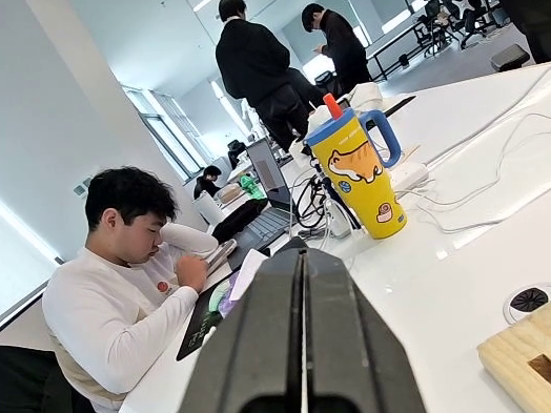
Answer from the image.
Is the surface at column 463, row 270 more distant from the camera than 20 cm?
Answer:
yes
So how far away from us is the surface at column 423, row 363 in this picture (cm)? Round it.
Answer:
Approximately 28 cm.
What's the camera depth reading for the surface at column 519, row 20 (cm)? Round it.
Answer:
It's 120 cm away.
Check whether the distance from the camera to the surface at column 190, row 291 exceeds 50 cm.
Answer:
yes
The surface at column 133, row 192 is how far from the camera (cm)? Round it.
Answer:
About 91 cm.
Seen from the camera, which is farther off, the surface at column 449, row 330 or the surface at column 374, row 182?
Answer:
The surface at column 374, row 182 is further away.
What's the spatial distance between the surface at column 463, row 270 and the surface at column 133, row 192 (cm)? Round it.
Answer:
Straight line: 83 cm.
